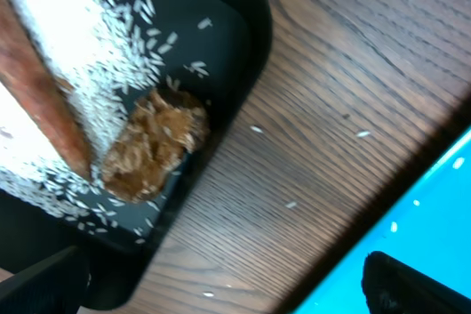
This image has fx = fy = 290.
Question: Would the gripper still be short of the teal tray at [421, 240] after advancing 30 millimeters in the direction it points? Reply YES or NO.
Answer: YES

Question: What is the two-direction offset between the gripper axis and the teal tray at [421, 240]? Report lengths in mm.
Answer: Right 115 millimeters / down 43 millimeters

